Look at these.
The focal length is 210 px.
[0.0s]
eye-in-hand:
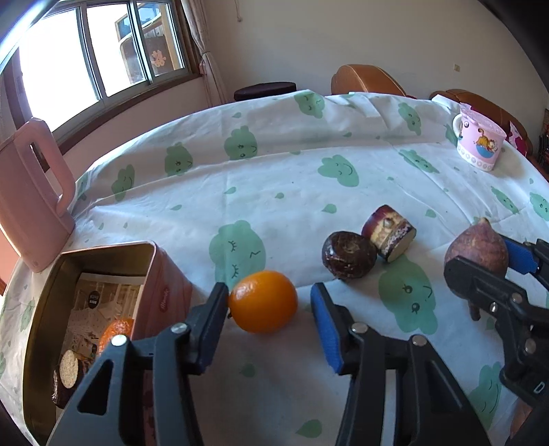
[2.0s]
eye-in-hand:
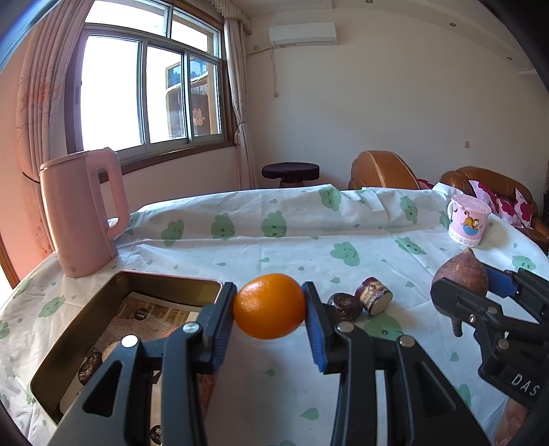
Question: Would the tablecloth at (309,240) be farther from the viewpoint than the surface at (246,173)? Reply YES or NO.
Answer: NO

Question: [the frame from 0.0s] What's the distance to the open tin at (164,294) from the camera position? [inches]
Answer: 4.4 inches

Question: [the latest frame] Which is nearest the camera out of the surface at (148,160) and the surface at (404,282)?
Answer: the surface at (404,282)

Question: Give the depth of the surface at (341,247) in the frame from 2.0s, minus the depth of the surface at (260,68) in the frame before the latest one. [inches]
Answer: -56.1 inches

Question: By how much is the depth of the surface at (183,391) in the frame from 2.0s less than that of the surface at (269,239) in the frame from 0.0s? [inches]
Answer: 4.7 inches

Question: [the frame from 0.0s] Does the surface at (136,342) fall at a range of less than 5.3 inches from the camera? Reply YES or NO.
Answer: YES

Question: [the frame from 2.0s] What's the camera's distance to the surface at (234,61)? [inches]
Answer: 65.4 inches

